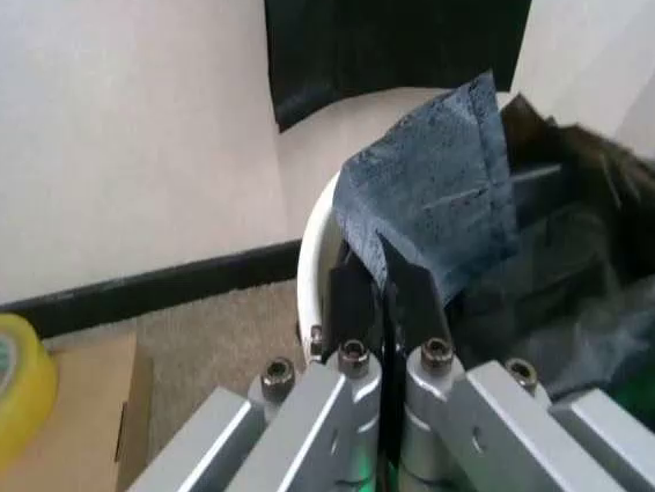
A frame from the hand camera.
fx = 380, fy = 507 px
The spot at pixel (453, 120) has a depth from the camera of 14.1 centimetres.
From the viewpoint of this photo, the spot at pixel (64, 122) is 39.3 centimetres away.
The z-distance from the camera to the spot at pixel (324, 10) is 36.1 centimetres.
The 3D distance between the spot at pixel (453, 120) and the spot at pixel (389, 56) comes to 30.1 centimetres.
